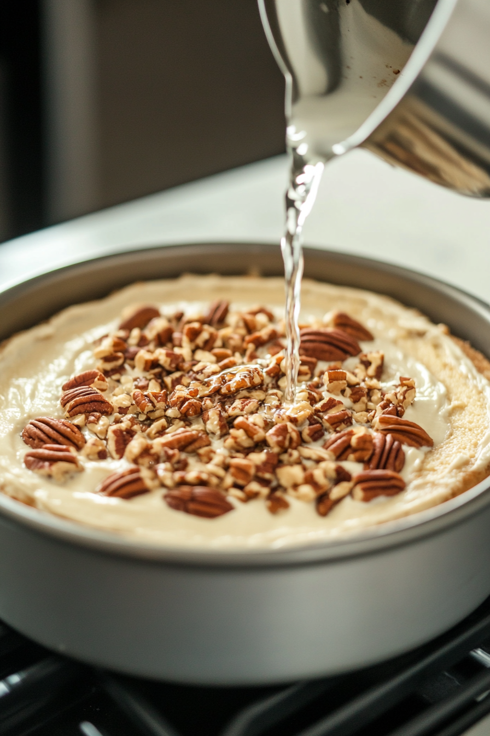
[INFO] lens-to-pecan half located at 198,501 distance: 0.516 metres
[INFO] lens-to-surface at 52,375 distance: 0.634 metres
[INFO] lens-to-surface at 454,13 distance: 0.480 metres
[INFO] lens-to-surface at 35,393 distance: 0.616 metres
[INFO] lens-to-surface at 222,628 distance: 0.457 metres
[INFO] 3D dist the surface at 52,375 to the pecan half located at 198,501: 0.155 metres
